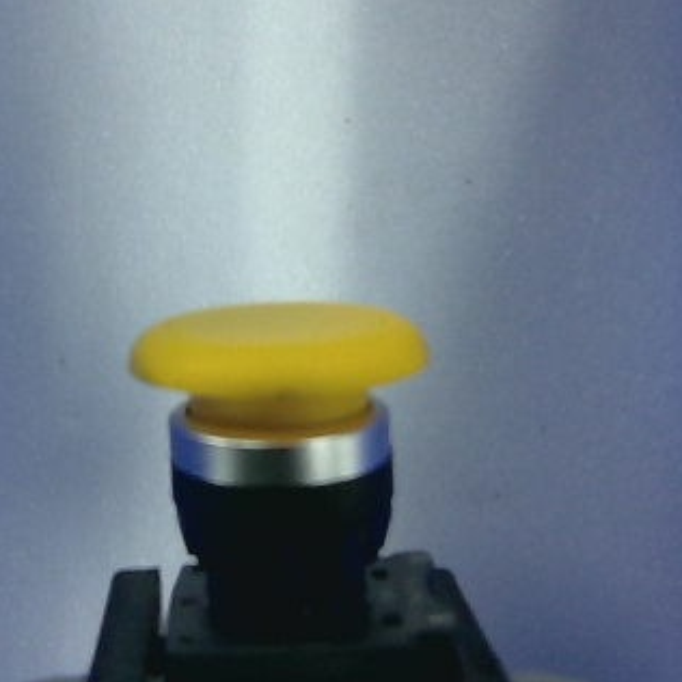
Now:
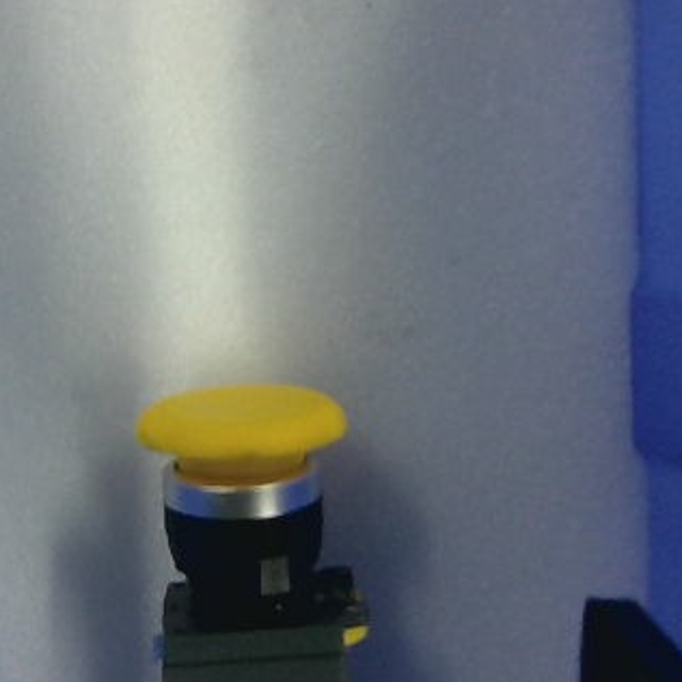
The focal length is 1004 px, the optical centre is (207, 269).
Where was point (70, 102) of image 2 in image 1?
[179, 259]
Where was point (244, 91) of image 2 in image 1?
[346, 256]
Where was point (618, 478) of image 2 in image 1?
out of view
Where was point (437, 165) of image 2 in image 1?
[528, 335]
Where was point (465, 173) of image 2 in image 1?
[555, 344]
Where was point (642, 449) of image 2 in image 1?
out of view
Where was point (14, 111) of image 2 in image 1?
[126, 265]
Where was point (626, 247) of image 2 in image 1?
out of view
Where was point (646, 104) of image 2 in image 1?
out of view
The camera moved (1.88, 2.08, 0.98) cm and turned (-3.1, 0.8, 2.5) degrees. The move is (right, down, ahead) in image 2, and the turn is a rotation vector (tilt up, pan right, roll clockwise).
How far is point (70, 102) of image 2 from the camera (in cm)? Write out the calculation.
Match in image 1: (179, 259)
Lens distortion: small
With the camera's turn undone = (179, 259) rotated by (3.1, -0.8, -2.5) degrees = (163, 206)
Disparity in y = 206 - 102 = 104 px
Pixels from centre = 206 - 269 = -63 px
Depth = (focal length * move down - pixels from centre * move ahead) / disparity = (1004 * 2.08 - (-63) * 0.98) / 104 = (2088.32 - (-61.74)) / 104 = 2150.06 / 104 = 20.7 cm
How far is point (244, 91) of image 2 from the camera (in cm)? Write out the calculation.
Match in image 1: (346, 256)
Lens distortion: small
With the camera's turn undone = (346, 256) rotated by (3.1, -0.8, -2.5) degrees = (330, 196)
Disparity in y = 196 - 91 = 105 px
Pixels from centre = 196 - 269 = -73 px
Depth = (focal length * move down - pixels from centre * move ahead) / disparity = (1004 * 2.08 - (-73) * 0.98) / 105 = (2088.32 - (-71.54)) / 105 = 2159.86 / 105 = 20.6 cm
